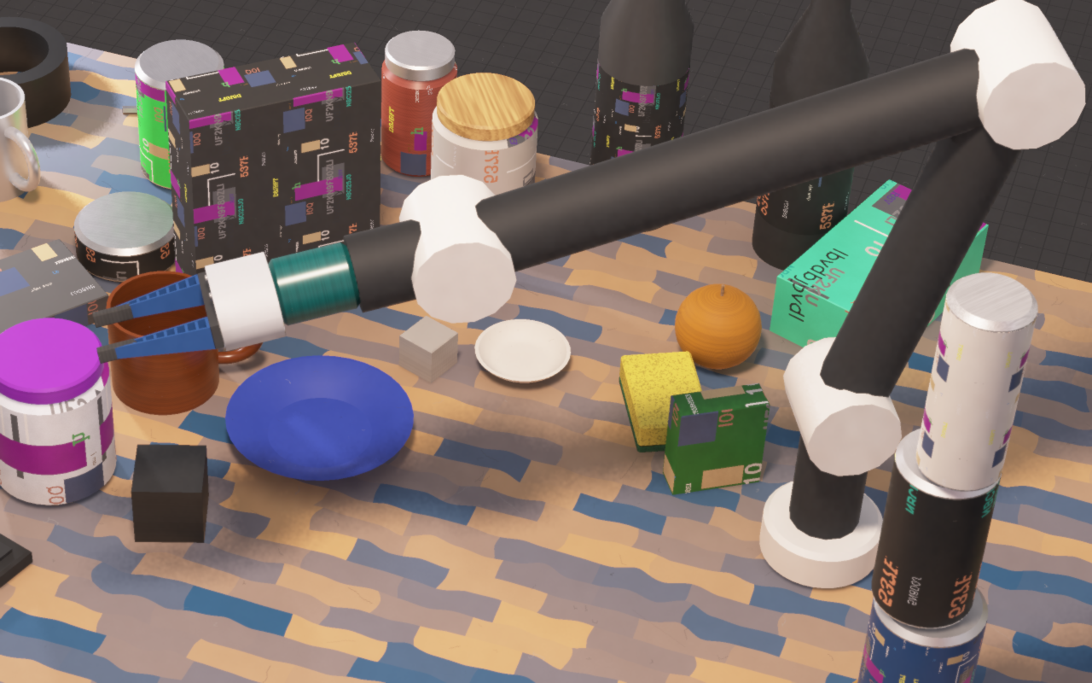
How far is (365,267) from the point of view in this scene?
5.416 feet

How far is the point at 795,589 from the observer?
1865mm

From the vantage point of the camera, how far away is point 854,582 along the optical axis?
186.7 centimetres

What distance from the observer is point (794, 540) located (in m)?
1.853

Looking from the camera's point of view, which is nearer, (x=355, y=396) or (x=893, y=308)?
(x=893, y=308)

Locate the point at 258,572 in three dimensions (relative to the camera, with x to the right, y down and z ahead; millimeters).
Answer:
(-207, 166, 1851)

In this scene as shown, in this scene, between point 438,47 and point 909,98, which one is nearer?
point 909,98

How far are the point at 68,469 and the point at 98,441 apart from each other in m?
0.029

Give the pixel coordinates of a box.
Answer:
(715, 438)

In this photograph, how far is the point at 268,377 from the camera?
1988mm

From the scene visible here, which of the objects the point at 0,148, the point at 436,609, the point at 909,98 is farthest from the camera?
the point at 0,148

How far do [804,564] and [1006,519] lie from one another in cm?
18.2

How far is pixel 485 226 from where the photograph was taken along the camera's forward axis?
165.5cm

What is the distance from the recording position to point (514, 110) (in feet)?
6.874

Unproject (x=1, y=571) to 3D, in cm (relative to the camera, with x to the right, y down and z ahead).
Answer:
(-38.6, 16.3, 182.0)

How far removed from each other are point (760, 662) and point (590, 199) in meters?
0.375

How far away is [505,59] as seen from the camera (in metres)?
3.942

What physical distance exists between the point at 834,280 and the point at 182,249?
518mm
